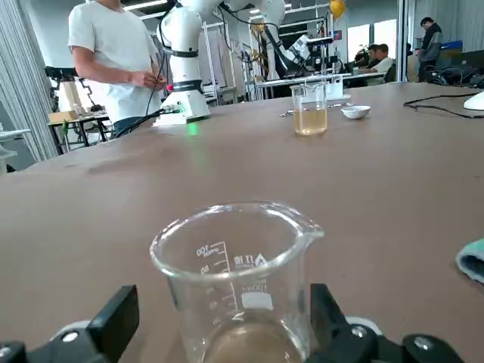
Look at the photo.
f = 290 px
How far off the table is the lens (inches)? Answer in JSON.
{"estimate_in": 5.0}
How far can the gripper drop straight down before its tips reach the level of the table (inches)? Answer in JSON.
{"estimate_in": 1.0}
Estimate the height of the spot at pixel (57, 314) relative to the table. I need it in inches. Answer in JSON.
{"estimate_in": 0.0}
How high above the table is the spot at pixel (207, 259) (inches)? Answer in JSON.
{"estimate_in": 1.9}
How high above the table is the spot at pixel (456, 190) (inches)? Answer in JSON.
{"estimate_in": 0.0}
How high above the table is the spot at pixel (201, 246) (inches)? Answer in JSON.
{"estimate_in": 2.2}
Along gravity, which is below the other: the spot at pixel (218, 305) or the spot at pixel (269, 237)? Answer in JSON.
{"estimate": "spot at pixel (218, 305)"}
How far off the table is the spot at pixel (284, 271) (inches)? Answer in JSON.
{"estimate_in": 0.8}
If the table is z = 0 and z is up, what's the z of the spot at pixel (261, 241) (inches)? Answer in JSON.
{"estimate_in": 2.1}
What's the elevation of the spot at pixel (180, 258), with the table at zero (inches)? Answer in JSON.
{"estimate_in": 2.3}
